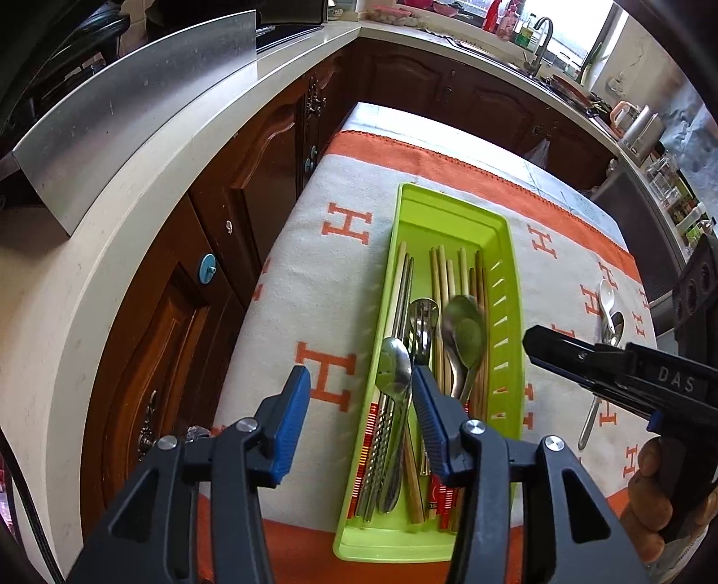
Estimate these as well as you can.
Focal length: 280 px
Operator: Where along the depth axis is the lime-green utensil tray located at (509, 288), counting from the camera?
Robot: approximately 220 mm
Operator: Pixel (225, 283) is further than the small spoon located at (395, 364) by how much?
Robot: approximately 162 mm
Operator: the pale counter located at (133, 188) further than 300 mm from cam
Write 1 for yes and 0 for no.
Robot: 0
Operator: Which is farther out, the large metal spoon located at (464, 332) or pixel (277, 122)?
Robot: pixel (277, 122)
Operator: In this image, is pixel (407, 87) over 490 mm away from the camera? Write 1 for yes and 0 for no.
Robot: 1
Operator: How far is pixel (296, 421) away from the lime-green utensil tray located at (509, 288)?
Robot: approximately 211 mm
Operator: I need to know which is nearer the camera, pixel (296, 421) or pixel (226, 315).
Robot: pixel (296, 421)
